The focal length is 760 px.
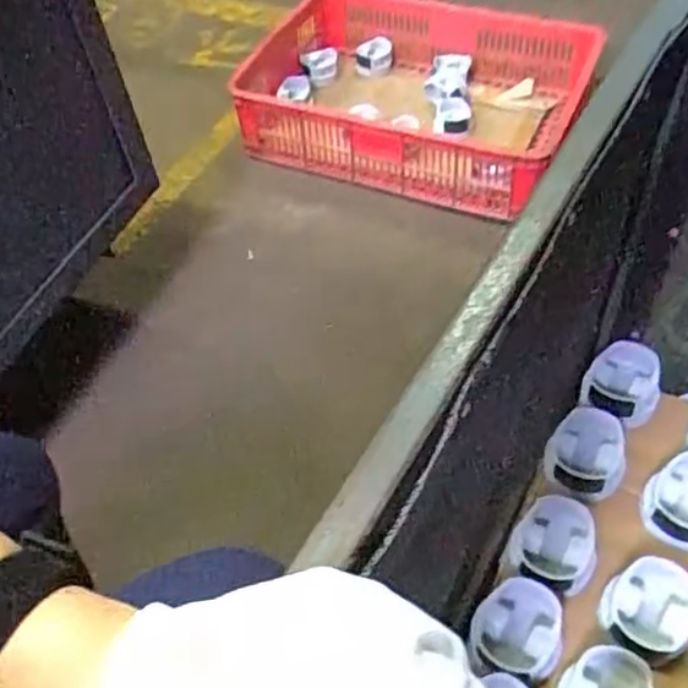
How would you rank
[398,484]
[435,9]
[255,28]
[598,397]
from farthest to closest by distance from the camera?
[255,28] → [435,9] → [598,397] → [398,484]

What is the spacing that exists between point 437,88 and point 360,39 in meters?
0.295

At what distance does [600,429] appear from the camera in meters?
0.739

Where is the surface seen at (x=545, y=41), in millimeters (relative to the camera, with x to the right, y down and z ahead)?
(393, -592, 1483)

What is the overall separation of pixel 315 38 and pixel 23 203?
0.973 m

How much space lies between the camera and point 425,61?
166.1 centimetres

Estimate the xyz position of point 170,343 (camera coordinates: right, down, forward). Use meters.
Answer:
(-0.269, -0.001, 1.191)

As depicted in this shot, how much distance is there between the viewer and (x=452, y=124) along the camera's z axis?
4.772 ft

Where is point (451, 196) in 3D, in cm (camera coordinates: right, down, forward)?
(19.4, -26.8, 138.2)

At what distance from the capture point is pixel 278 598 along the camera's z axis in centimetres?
27.0

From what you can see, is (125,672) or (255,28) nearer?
(125,672)

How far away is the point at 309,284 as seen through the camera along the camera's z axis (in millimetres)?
1390

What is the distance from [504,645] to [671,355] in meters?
0.587

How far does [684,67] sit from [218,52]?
1.384 metres

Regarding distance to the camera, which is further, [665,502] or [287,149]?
[287,149]

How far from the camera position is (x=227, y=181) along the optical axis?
56.69 inches

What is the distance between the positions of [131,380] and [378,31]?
941 mm

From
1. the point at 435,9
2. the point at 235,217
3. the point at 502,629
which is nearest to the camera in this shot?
the point at 502,629

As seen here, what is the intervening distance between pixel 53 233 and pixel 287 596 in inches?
37.31

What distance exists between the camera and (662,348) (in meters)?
1.087

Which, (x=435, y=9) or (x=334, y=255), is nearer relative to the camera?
(x=334, y=255)

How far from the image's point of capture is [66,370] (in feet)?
3.818

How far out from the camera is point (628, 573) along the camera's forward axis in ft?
2.154
